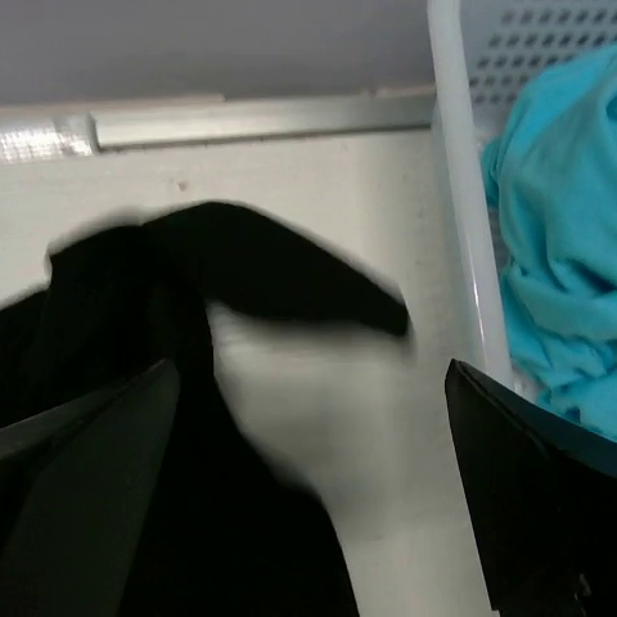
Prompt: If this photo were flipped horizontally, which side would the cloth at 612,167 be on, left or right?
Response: Left.

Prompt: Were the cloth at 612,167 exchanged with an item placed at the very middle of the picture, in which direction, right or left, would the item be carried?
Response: Right.

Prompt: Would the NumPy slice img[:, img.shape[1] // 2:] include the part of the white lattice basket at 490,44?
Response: Yes.

